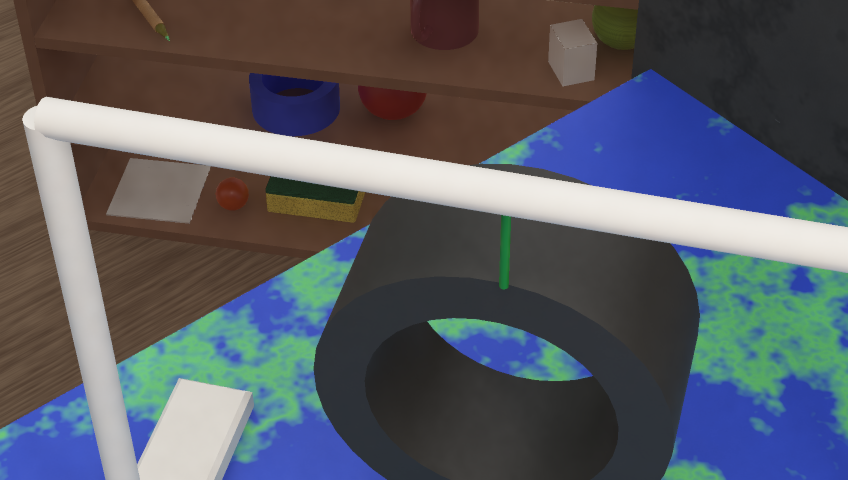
Q1. For this image, is the spot at (108,422) less than 40 centimetres away from the camera?
A1. no

Q2. The spot at (770,261) is less than 50 centimetres from camera, true?
A2. no

Q3. Range to the spot at (211,474) (cm)? Tell me briefly.
A3. 60.3 centimetres, roughly.

Q4. Can you tell if the spot at (271,181) is closer to the camera than the spot at (449,271)?
A4. no

Q5. Tell me the distance from the viewpoint to the spot at (410,376). Use cm. Tell me briefly.
A5. It's roughly 51.8 centimetres from the lens.

Q6. How far does the spot at (211,474) sit from the spot at (410,376) (cm)? Tell me briefly.
A6. Estimated: 12.1 centimetres.

Q7. I'd like to know the distance between the spot at (172,70) and the spot at (271,181). Use cm. Tell me briefly.
A7. Estimated: 18.4 centimetres.

Q8. So how far is the spot at (449,271) from the spot at (770,261) (cm)? Tell me briefly.
A8. That's roughly 28.5 centimetres.

